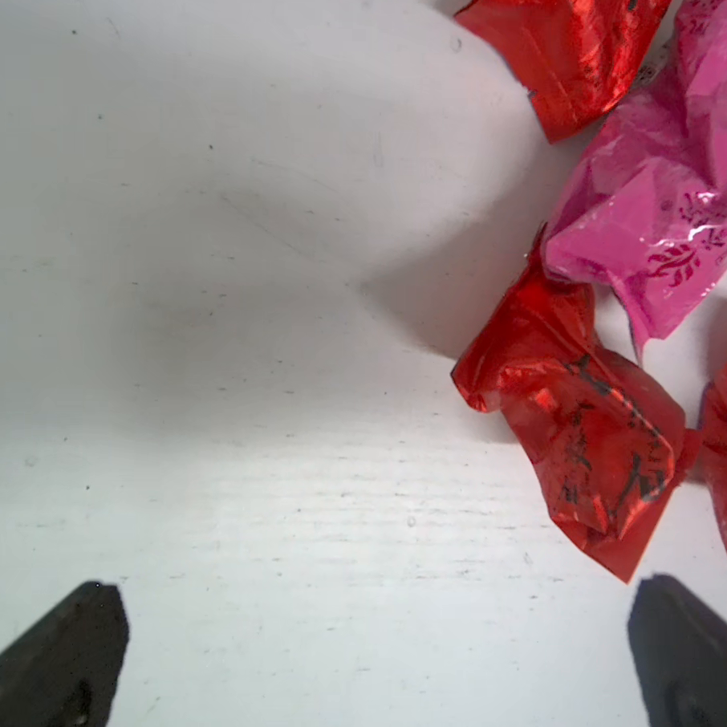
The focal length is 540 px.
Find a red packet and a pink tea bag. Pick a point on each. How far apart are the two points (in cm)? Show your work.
Red packet: at (596, 423), depth ≈ 14.9 cm
Pink tea bag: at (666, 202), depth ≈ 14.3 cm
Offset across the image ≈ 5.9 cm
Depth offset = 14.9 − 14.3 = 0.6 cm
Total distance = √(offset across the image² + depth offset²) = √(5.9² + 0.6²) = 5.9 cm
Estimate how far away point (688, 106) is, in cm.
15.4
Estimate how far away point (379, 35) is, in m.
0.16
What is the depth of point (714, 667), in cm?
7.4
